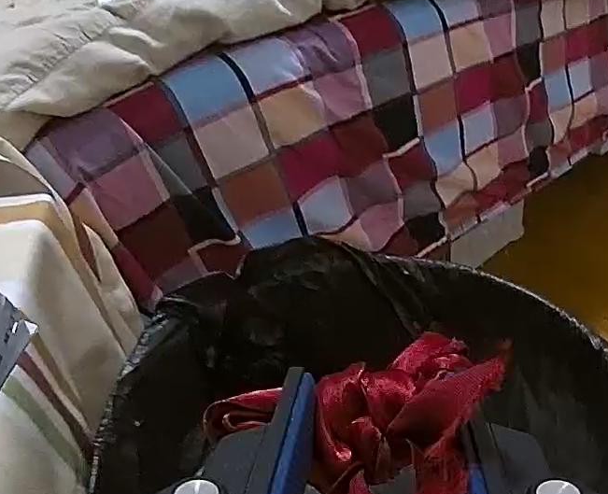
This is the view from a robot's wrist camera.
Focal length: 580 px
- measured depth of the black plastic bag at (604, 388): 24.8 centimetres
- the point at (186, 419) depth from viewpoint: 32.7 centimetres
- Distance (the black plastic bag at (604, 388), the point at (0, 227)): 34.8 centimetres
